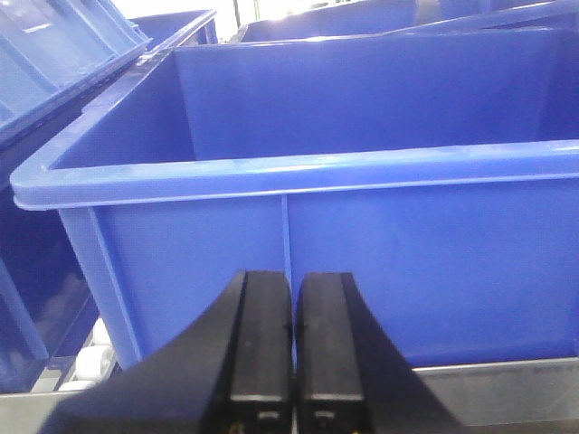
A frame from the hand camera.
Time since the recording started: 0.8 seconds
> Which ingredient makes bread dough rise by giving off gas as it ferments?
Yeast makes bread dough rise.
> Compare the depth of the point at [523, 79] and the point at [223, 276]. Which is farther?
point at [523, 79]
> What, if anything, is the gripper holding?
The gripper does not appear to be holding anything.
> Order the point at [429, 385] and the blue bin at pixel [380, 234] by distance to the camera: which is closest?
blue bin at pixel [380, 234]
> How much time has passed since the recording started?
0.8 seconds have passed since the recording started.
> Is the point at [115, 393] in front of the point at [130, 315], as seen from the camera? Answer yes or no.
Yes.
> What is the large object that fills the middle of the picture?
It is a blue plastic bin with a raised rim.
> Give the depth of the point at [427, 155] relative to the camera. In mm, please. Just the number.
222
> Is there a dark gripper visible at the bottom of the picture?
Yes, a dark gripper is visible at the bottom.
